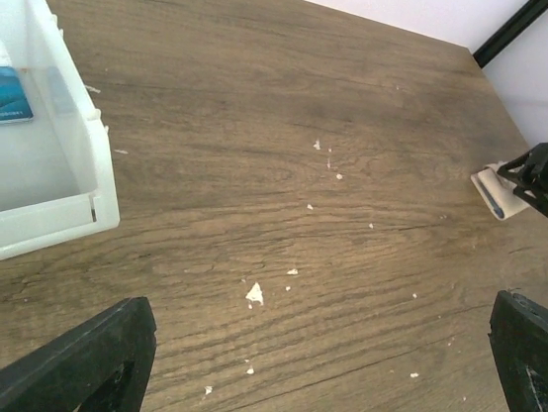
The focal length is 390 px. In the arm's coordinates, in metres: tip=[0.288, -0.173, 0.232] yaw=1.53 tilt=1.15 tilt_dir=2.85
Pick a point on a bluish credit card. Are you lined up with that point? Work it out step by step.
Bluish credit card: at (12, 95)
Spot straight below the gripper: below the image
Error right in the image ≈ -0.163 m
Error up in the image ≈ 0.205 m
Image right, in the arm's axes = (cos(yaw), sin(yaw)) = (cos(1.53), sin(1.53)) = (0.041, 0.999)
Image up, in the arm's axes = (-sin(yaw), cos(yaw)) = (-0.999, 0.041)
Move = error right · image right + error up · image up = -0.163 · (0.041, 0.999) + 0.205 · (-0.999, 0.041) = (-0.211, -0.154) m
Target = tip + move = (0.288, -0.173) + (-0.211, -0.154) = (0.077, -0.327) m
Length of the move = √((-0.211)² + (-0.154)²) = 0.261 m
Lined up (within 0.02 m)? 0.261 ≥ 0.02, so no
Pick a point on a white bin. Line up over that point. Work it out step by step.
White bin: at (59, 214)
Spot straight below the gripper: below the image
Error right in the image ≈ -0.092 m
Error up in the image ≈ 0.099 m
Image right, in the arm's axes = (cos(yaw), sin(yaw)) = (cos(1.53), sin(1.53)) = (0.041, 0.999)
Image up, in the arm's axes = (-sin(yaw), cos(yaw)) = (-0.999, 0.041)
Move = error right · image right + error up · image up = -0.092 · (0.041, 0.999) + 0.099 · (-0.999, 0.041) = (-0.103, -0.088) m
Target = tip + move = (0.288, -0.173) + (-0.103, -0.088) = (0.185, -0.261) m
Length of the move = √((-0.103)² + (-0.088)²) = 0.135 m
Lined up before the move (within 0.02 m)? 0.135 ≥ 0.02, so no
